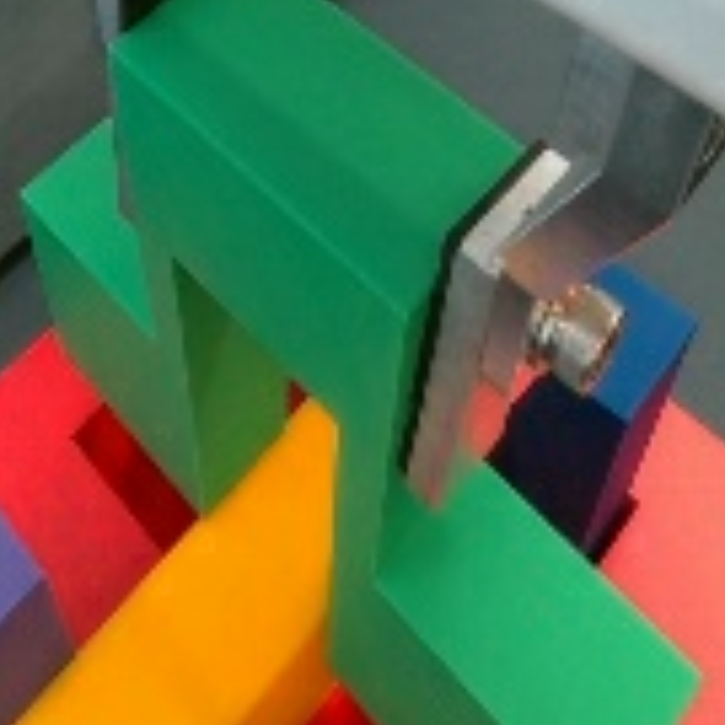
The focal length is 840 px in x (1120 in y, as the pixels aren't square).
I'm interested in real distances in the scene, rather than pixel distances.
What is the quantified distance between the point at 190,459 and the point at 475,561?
7.3cm

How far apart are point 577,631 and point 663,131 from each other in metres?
0.08

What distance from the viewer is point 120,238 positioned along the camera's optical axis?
0.642 ft

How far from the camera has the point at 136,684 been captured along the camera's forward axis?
183 mm

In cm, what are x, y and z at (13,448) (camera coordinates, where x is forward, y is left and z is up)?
(24.7, 10.7, -1.9)

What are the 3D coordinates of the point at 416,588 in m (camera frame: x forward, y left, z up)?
(0.158, -0.010, -0.032)

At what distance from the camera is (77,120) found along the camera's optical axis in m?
0.38

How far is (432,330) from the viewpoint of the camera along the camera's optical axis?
122mm

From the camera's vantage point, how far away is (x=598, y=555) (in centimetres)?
25.3

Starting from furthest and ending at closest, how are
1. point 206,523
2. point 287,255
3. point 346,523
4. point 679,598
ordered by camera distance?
1. point 679,598
2. point 206,523
3. point 346,523
4. point 287,255

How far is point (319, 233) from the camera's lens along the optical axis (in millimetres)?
120

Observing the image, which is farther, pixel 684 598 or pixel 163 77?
pixel 684 598

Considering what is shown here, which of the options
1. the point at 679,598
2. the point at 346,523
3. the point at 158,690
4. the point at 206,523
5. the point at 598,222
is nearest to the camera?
the point at 598,222

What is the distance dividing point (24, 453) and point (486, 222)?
0.18 metres

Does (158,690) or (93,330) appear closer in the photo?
(158,690)

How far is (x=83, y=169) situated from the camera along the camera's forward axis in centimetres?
20.6

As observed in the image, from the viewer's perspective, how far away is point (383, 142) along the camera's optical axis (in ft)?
0.43

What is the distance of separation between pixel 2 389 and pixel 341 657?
0.452ft

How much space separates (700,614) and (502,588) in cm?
9.5

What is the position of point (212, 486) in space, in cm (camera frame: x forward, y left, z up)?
(20.4, 3.7, -2.3)

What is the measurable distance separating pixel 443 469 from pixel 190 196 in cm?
5.3

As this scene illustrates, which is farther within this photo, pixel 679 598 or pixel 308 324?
pixel 679 598

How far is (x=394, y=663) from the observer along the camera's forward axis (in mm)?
168
